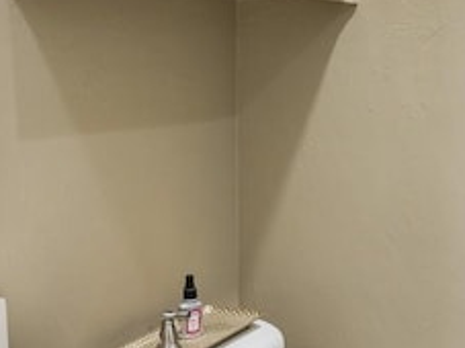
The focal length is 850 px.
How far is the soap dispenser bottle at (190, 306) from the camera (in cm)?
160.5
